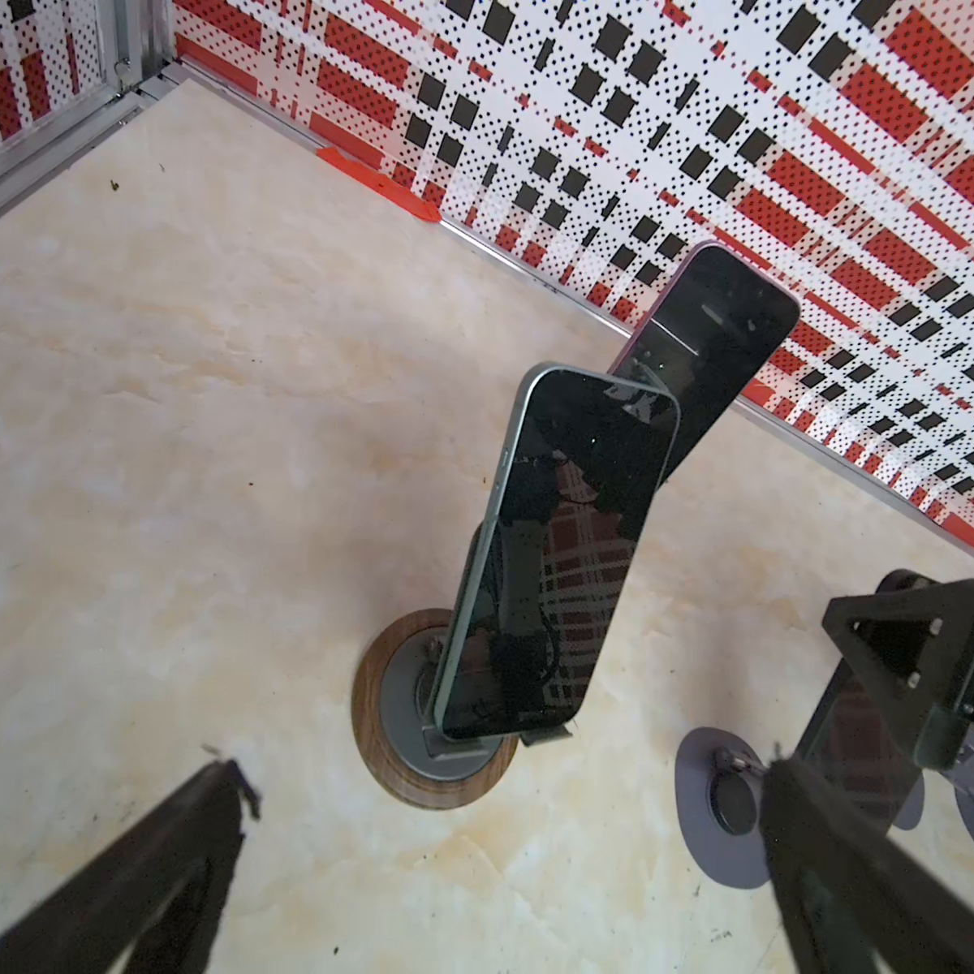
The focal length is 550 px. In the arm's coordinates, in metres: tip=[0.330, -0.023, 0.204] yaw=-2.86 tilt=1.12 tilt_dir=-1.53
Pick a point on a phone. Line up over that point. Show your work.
Phone: at (590, 431)
Where the gripper would land: (298, 853)
Offset right in the image ≈ 0.052 m
Offset up in the image ≈ 0.114 m
Image right, in the arm's axes = (cos(yaw), sin(yaw)) = (cos(-2.86), sin(-2.86)) = (-0.961, -0.278)
Image up, in the arm's axes = (-sin(yaw), cos(yaw)) = (0.278, -0.961)
Move = offset right × image right + offset up × image up = 0.052 × (-0.961, -0.278) + 0.114 × (0.278, -0.961) = (-0.018, -0.124) m
Goal = tip + move = (0.330, -0.023) + (-0.018, -0.124) = (0.312, -0.147) m
Length of the move = √((-0.018)² + (-0.124)²) = 0.125 m
Already lined up (within 0.02 m)? 0.125 ≥ 0.02, so no
